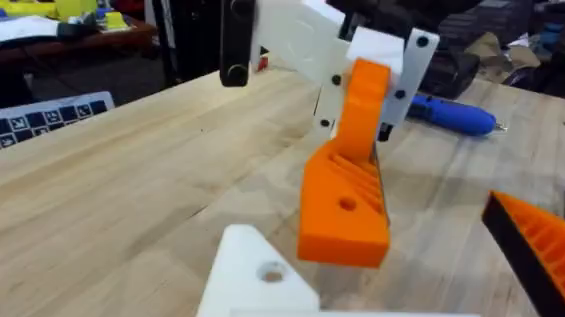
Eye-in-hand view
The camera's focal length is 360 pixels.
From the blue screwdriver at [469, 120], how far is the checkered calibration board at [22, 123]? 58.2 in
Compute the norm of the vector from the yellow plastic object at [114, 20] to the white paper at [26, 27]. 11.7 in
